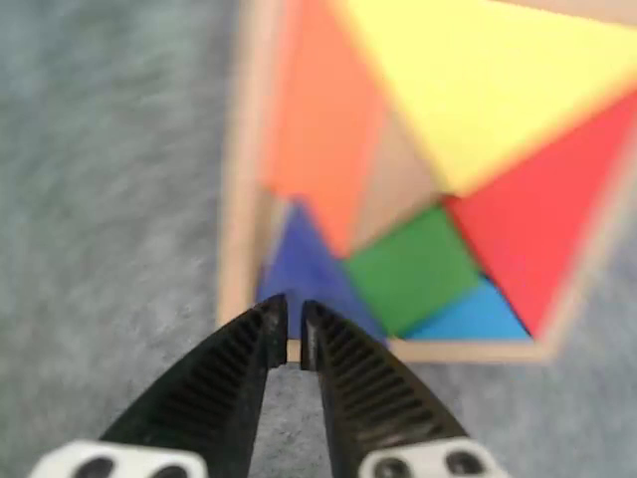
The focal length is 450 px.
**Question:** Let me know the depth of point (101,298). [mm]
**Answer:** 139 millimetres

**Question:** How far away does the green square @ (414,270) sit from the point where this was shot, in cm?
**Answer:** 14.2 centimetres

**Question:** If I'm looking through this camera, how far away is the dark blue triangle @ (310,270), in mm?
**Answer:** 136 millimetres

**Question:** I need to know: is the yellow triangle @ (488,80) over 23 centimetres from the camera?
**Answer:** No

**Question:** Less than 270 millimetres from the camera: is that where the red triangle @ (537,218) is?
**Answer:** Yes

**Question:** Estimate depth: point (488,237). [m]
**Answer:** 0.141 metres

